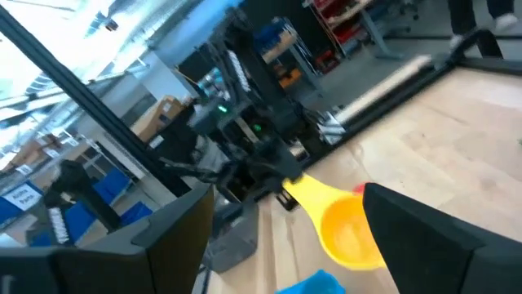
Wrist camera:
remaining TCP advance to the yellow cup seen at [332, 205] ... 13.1 cm
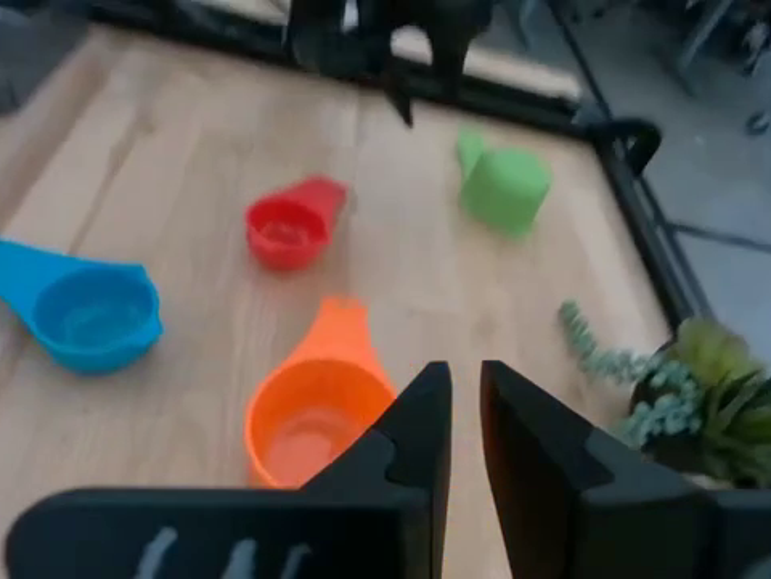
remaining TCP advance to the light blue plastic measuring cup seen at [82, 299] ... 19.3 cm
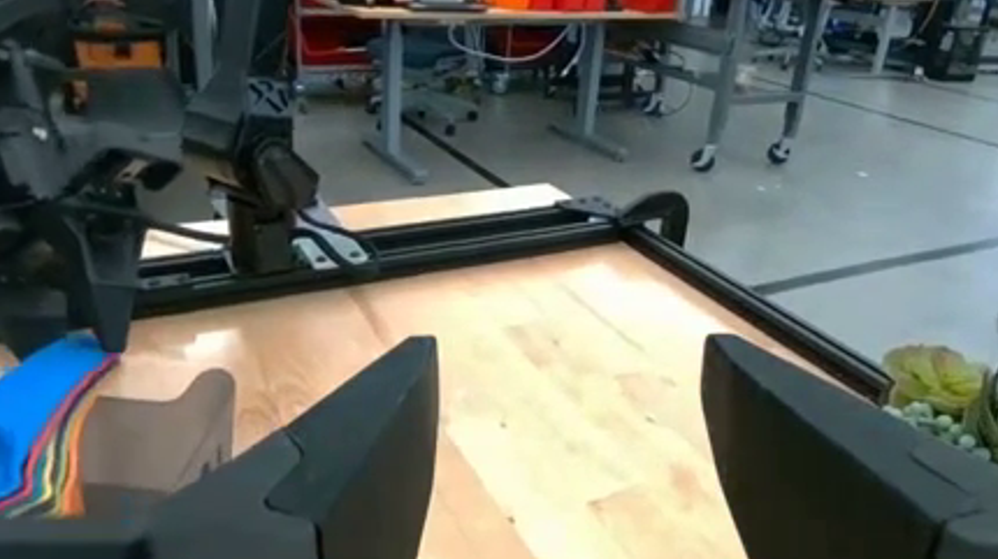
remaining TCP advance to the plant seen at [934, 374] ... 27.9 cm
